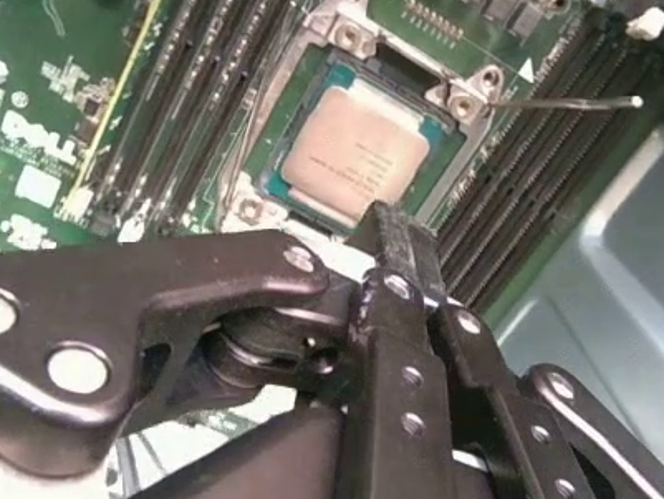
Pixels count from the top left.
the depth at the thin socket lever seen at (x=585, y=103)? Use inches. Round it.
9 inches
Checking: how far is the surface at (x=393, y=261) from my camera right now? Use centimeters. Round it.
14 centimeters
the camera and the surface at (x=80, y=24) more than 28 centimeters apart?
no
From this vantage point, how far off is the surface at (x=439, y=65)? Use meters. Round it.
0.23 meters
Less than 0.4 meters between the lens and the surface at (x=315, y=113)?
yes
